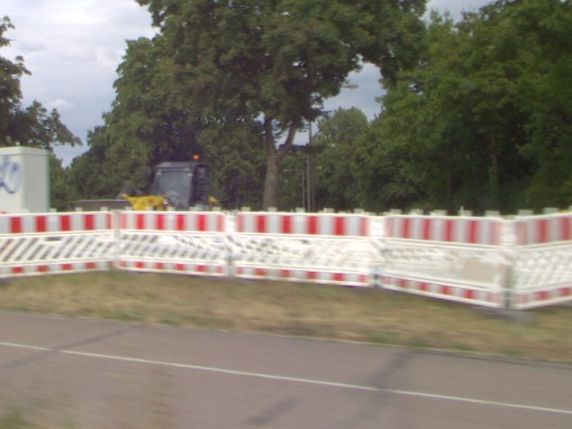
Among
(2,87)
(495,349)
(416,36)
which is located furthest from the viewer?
(2,87)

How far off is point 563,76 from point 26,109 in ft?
81.6

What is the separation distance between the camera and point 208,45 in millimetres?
28784

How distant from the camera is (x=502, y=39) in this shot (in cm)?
3013

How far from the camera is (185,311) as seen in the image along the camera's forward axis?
351 inches

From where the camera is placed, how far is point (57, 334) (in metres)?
7.68

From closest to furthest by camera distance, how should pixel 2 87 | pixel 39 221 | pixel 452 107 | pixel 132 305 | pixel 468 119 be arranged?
1. pixel 132 305
2. pixel 39 221
3. pixel 2 87
4. pixel 452 107
5. pixel 468 119

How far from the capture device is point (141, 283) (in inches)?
452

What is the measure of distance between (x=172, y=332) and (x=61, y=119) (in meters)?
30.2

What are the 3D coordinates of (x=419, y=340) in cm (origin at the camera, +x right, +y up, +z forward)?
(121, -113, 737)

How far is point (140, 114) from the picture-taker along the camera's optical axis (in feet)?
170

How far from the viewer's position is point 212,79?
28114 millimetres

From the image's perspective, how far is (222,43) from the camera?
28.7 meters

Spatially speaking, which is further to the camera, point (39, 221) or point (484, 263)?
point (39, 221)

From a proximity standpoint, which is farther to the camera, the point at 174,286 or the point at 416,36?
the point at 416,36

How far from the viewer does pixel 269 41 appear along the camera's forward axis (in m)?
24.5

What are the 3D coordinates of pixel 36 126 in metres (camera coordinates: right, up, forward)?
(-11.73, 3.97, 34.63)

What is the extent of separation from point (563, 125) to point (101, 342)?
120 feet

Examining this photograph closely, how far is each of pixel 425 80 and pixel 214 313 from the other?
4874cm

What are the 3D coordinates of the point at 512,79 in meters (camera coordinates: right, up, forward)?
(11.40, 6.65, 41.19)

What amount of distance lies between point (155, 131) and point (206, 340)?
45738mm

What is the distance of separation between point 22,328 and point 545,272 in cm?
768

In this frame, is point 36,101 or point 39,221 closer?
point 39,221
